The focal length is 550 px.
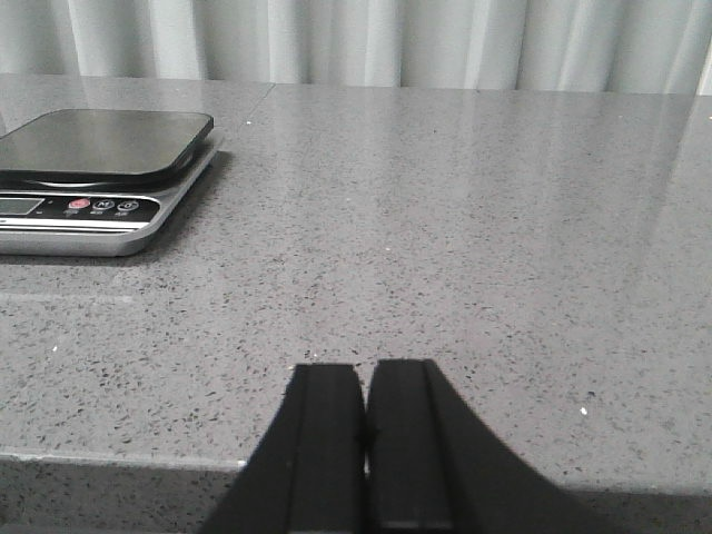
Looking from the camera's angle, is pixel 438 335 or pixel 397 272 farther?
pixel 397 272

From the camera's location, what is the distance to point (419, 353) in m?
0.25

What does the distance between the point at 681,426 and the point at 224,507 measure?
8.26 inches

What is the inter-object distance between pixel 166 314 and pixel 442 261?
159 mm

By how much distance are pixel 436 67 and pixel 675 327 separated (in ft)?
1.87

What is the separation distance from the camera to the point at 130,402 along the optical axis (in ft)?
0.73

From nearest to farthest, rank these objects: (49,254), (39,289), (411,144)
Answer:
1. (39,289)
2. (49,254)
3. (411,144)

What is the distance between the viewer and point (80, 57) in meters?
0.76

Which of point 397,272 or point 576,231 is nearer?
point 397,272

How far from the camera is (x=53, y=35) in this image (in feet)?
2.58

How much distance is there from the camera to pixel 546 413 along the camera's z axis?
22.2 centimetres

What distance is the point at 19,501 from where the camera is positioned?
0.21 meters

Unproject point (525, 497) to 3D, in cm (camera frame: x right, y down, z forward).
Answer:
(2.2, 3.1, 7.0)

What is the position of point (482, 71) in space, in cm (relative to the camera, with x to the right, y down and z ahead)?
(17.8, -25.0, 75.6)

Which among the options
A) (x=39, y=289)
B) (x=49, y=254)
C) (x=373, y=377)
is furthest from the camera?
(x=49, y=254)

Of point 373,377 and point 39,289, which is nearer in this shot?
point 373,377

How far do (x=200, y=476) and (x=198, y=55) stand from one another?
0.67 metres

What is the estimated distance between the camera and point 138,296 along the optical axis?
0.29m

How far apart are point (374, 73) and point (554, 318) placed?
0.56m

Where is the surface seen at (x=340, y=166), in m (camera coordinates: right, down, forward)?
(-0.010, -0.076, 0.475)

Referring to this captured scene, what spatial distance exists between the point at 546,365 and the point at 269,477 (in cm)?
19.8

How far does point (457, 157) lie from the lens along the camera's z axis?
1.657 feet

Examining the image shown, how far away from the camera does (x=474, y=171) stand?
47.0cm
